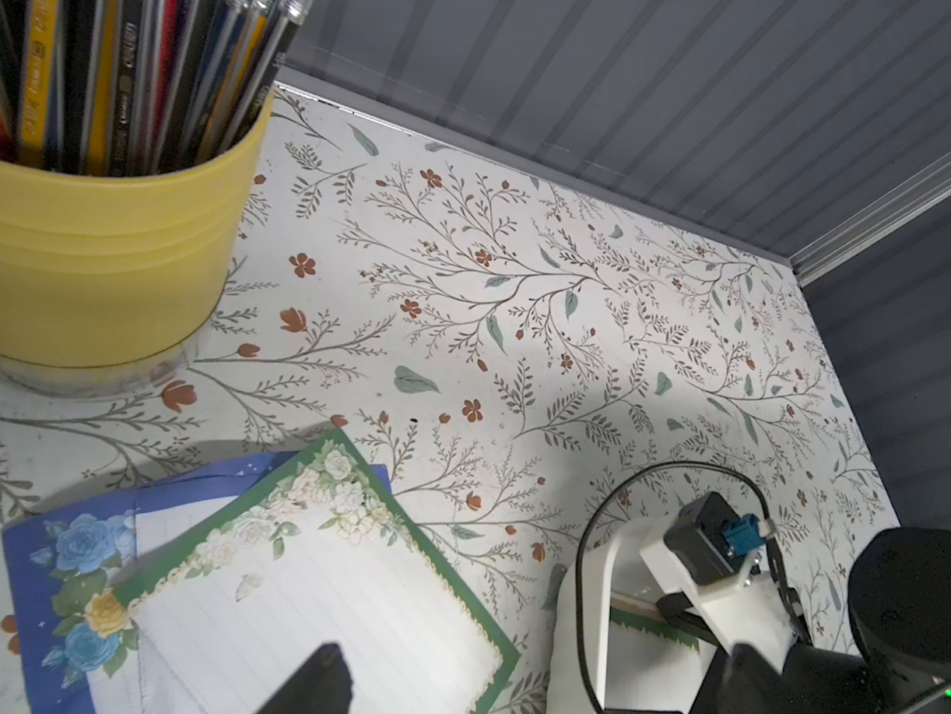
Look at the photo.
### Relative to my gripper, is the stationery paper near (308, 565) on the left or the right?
left

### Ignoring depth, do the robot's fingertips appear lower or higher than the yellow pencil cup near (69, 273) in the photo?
lower

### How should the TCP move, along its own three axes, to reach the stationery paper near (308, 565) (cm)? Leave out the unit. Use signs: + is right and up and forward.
(-11.2, -11.0, 13.0)

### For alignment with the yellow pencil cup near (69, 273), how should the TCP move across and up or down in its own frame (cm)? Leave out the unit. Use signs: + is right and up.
(-14.2, 4.1)

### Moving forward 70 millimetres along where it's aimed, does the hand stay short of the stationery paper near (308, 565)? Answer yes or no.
yes

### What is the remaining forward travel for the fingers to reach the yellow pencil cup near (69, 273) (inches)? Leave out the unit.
3.7

